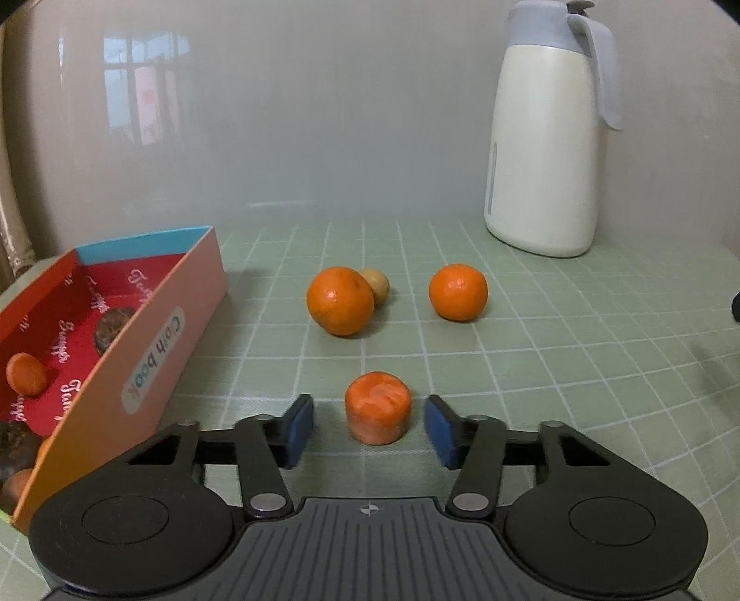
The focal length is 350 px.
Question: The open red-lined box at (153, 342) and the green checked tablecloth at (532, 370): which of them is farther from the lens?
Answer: the green checked tablecloth

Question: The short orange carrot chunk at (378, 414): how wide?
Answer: around 29 mm

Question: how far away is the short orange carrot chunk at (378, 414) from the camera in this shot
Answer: around 141 mm

